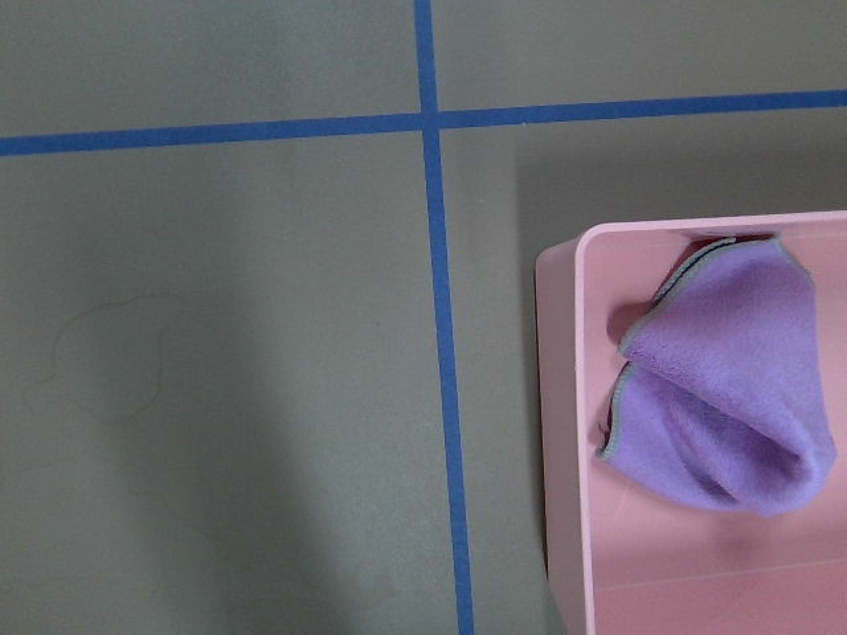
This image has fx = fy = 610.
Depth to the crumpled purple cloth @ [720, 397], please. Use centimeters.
33.2 centimeters.
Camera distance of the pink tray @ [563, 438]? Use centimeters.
32.5 centimeters.
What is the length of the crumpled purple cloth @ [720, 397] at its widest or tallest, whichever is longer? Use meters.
0.168 meters.
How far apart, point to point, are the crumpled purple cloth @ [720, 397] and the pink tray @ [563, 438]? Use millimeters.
90 millimeters.
